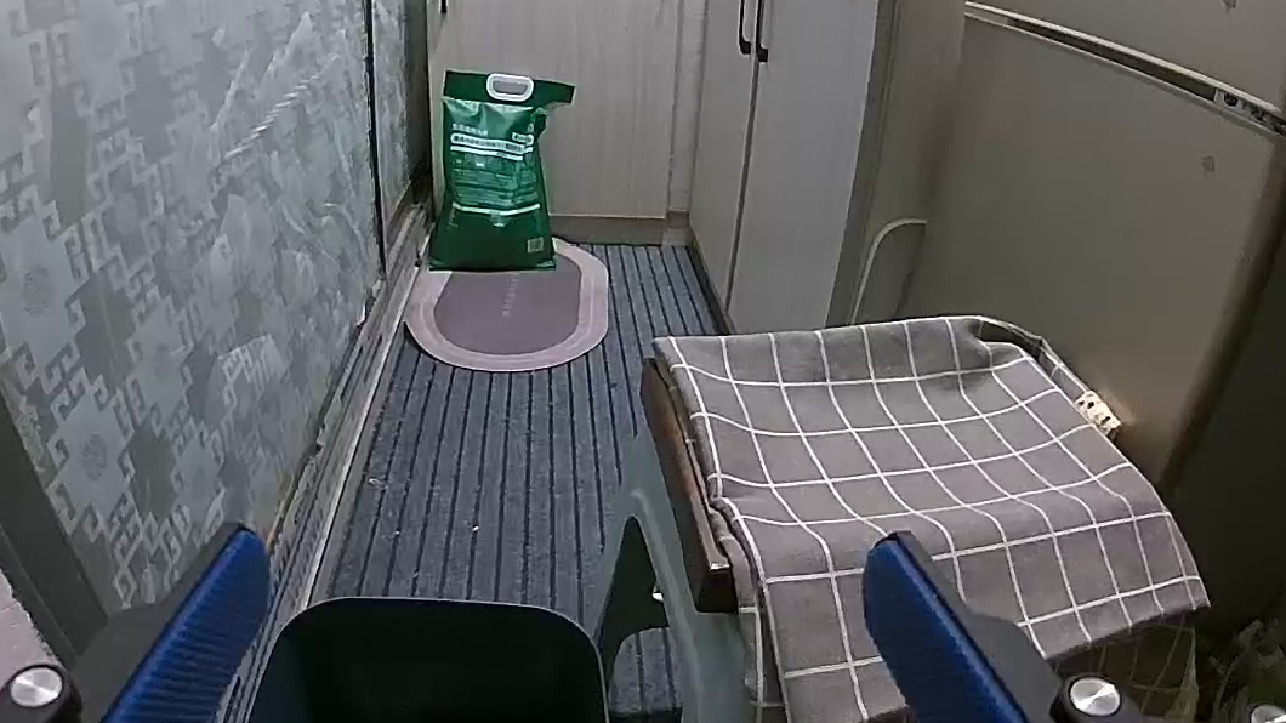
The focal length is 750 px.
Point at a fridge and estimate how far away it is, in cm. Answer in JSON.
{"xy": [1128, 4], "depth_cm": 36.9}
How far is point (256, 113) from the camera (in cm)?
66.2
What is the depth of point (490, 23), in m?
1.481
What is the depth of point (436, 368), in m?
1.261
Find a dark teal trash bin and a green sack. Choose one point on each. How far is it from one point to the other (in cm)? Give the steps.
Dark teal trash bin: at (394, 716), depth ≈ 53.5 cm
Green sack: at (495, 223), depth ≈ 154.1 cm
Offset across the image ≈ 52.5 cm
Depth offset = 154.1 - 53.5 = 100.6 cm
Straight-line distance = sqrt(offset across the image^2 + depth offset^2) = sqrt(52.5^2 + 100.6^2) = 113.5 cm
